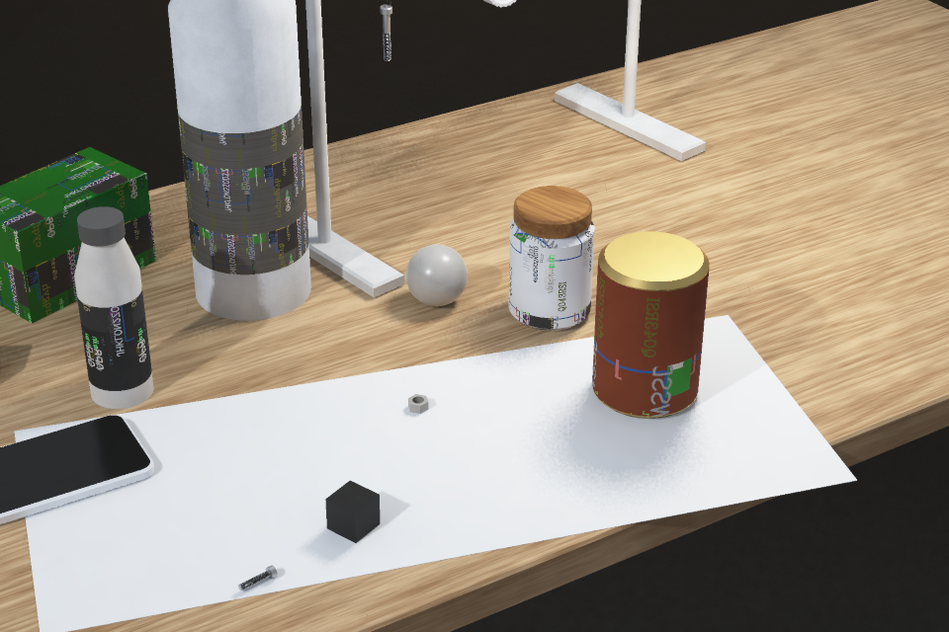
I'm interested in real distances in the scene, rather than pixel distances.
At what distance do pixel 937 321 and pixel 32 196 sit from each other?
0.680 meters

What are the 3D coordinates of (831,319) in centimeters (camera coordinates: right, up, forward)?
(26.7, -0.3, 129.8)

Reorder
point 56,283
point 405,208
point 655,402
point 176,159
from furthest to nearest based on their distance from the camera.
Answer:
point 176,159
point 405,208
point 56,283
point 655,402

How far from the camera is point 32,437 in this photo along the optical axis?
1.155 m

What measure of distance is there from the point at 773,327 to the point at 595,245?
0.173 meters

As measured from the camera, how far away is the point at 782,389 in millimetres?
1220

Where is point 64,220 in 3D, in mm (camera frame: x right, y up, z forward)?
(-301, 70, 1276)

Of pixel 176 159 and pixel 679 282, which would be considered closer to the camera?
pixel 679 282

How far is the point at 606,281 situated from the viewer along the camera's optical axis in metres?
1.149

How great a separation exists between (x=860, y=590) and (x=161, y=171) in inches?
56.28

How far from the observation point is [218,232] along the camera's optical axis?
4.121ft

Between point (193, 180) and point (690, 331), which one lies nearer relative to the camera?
point (690, 331)

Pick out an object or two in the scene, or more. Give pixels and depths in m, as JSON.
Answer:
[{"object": "nut", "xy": [418, 403], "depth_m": 1.192}, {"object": "jar", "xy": [551, 258], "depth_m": 1.243}]

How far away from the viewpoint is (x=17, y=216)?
4.148 feet

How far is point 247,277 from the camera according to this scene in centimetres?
127.3

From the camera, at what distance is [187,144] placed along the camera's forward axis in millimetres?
1234

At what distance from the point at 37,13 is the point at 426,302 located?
95.21 inches

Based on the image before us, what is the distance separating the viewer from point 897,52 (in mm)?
1709
